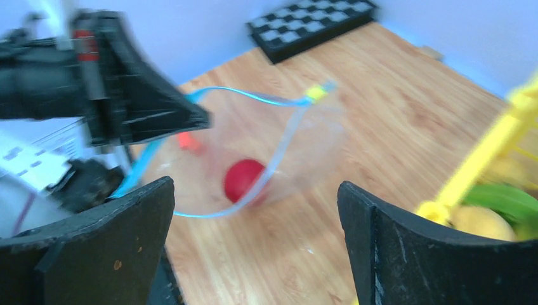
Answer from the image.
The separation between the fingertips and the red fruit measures 28 cm.
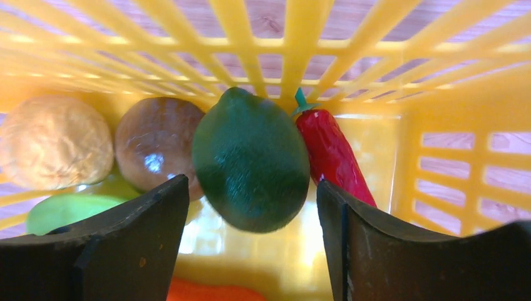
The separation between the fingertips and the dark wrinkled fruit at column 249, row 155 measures 3 cm.
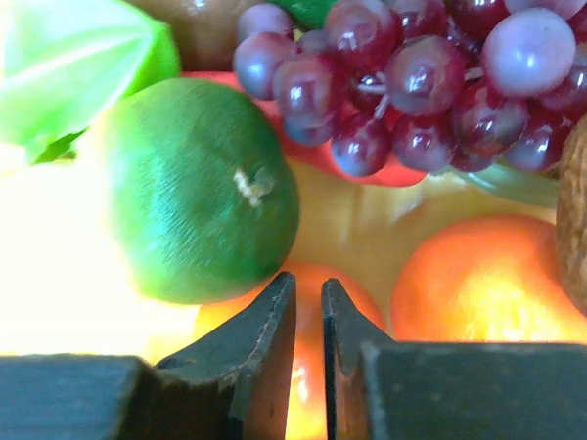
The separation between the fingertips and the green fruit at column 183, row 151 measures 6 cm.
